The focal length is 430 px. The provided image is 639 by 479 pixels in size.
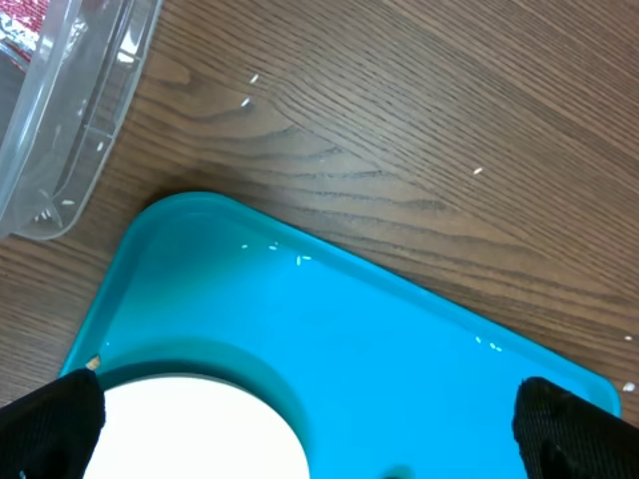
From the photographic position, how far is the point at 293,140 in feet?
0.891

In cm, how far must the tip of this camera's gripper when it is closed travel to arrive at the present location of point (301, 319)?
20.5

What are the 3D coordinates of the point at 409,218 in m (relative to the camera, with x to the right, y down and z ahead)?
(0.062, -0.014, 0.299)

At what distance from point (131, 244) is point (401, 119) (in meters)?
0.185

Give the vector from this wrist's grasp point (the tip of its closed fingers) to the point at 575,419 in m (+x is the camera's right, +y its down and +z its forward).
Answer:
(0.048, -0.003, -0.019)

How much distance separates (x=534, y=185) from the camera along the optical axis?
310 millimetres

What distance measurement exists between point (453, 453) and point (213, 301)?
0.231m

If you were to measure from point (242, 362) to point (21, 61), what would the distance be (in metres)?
0.222

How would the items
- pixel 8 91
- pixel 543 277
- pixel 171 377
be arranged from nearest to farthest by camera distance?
pixel 8 91 → pixel 171 377 → pixel 543 277

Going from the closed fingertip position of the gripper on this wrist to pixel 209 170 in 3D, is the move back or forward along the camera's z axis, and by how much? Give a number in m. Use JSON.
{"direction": "forward", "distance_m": 0.171}

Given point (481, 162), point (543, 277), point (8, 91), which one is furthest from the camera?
point (543, 277)

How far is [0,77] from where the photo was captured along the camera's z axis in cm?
22.9

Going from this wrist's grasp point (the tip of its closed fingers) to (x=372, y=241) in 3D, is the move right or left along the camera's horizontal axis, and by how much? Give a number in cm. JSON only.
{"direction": "right", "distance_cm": 3.9}

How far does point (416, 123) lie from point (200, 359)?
213 millimetres

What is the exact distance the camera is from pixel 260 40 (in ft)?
0.834

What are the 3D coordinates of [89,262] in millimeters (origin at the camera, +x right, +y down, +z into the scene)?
(-143, 15, 265)

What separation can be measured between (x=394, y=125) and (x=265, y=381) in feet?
0.641

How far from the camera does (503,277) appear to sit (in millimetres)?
324

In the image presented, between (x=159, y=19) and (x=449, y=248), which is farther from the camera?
(x=449, y=248)

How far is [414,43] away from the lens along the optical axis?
0.891 ft

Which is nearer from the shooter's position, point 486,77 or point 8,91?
point 8,91

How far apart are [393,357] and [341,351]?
40 mm

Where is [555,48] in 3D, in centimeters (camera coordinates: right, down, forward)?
(15.7, -12.7, 28.9)

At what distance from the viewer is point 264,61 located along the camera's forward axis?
10.13 inches

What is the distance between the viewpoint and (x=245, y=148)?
0.876ft

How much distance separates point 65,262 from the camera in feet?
0.861

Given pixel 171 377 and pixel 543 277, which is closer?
pixel 171 377
